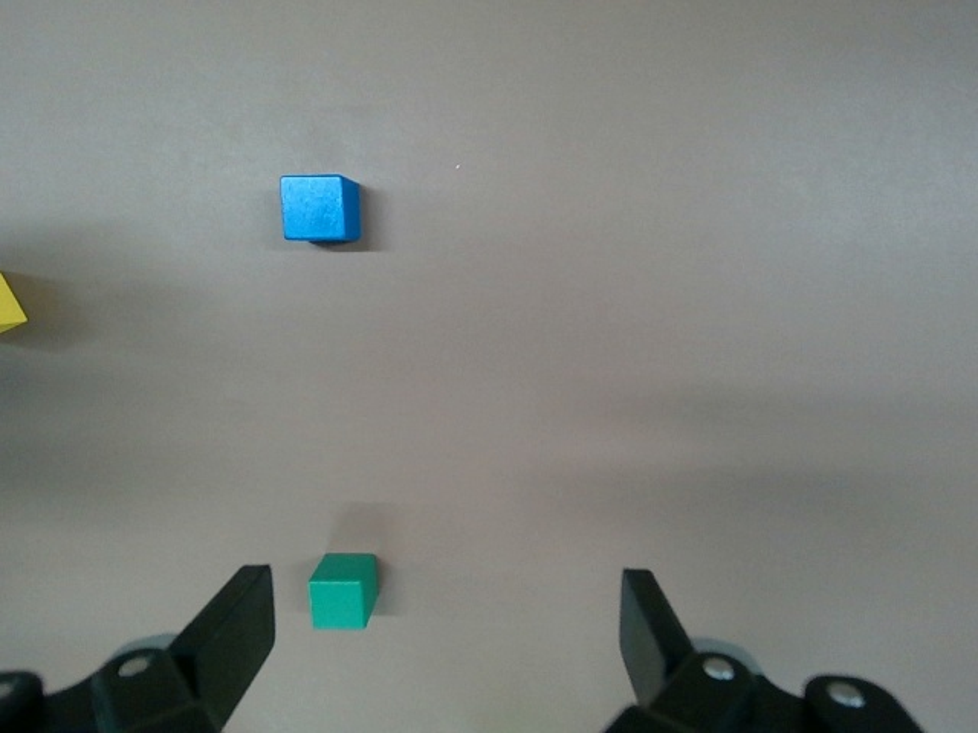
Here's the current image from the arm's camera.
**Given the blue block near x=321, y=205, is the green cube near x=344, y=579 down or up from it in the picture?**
down

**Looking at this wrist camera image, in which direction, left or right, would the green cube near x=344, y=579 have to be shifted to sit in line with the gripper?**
right

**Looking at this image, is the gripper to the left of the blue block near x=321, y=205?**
Nope.

